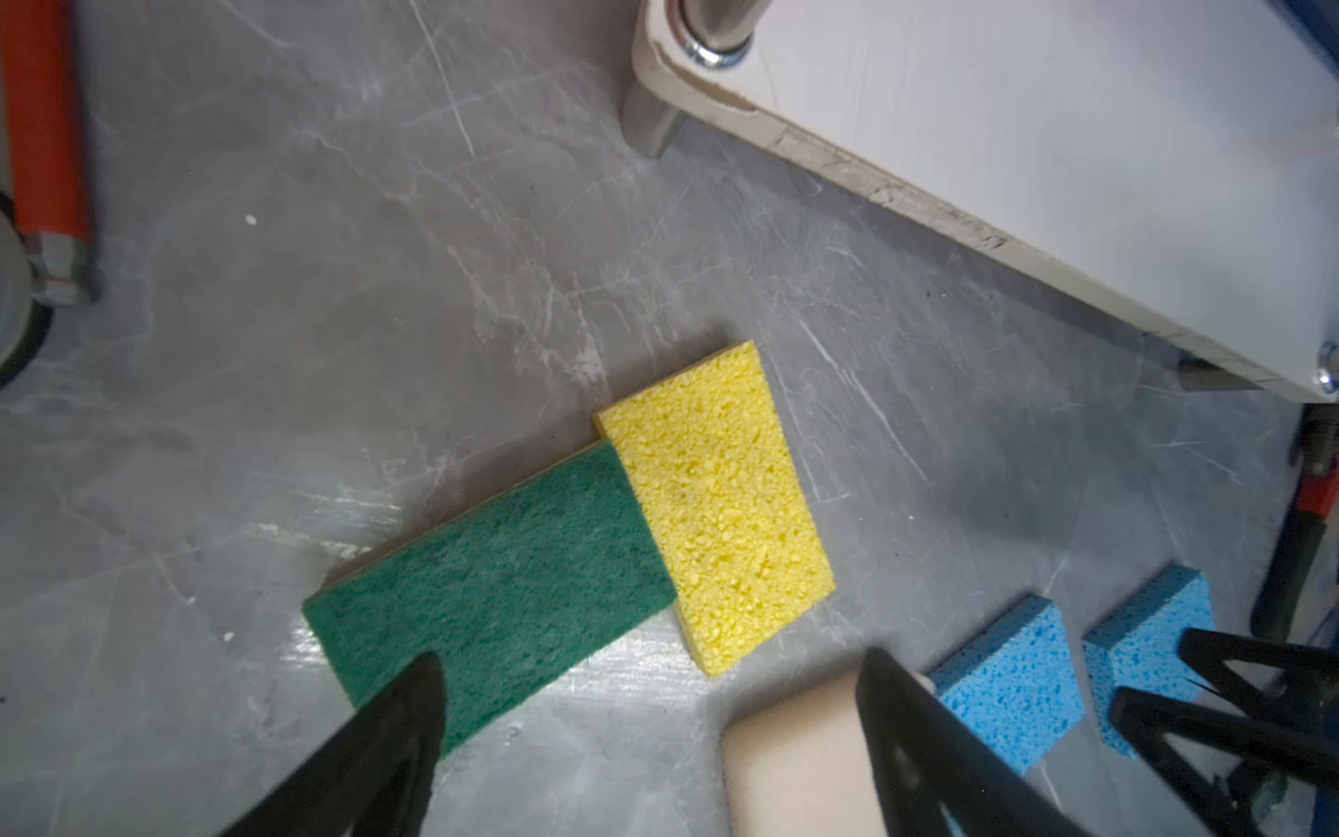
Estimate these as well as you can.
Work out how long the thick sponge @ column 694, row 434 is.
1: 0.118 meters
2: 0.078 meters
1
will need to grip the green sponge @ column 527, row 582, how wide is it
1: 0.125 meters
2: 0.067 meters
2
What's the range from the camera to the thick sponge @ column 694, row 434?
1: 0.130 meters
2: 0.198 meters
2
